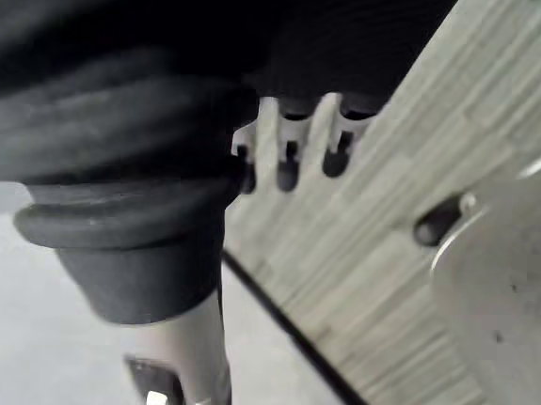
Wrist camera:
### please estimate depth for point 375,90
10.1 cm.

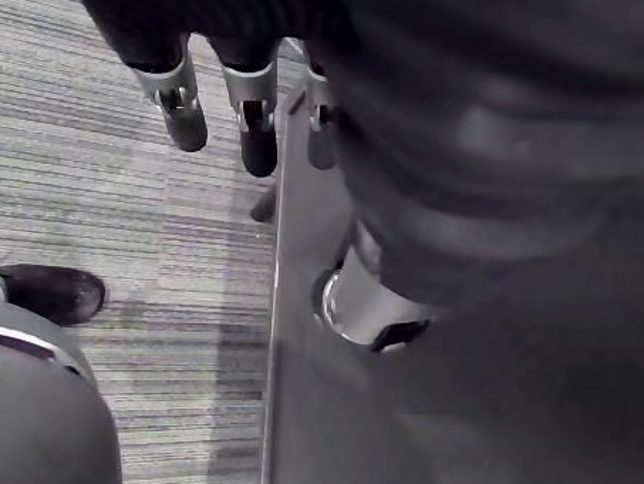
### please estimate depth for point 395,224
9.6 cm.

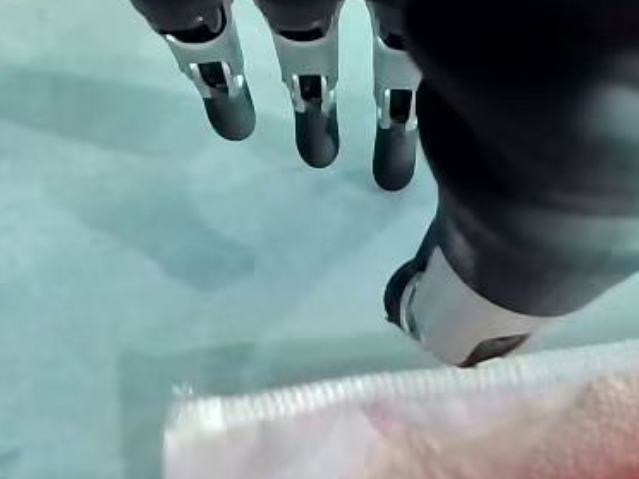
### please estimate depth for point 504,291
8.6 cm.

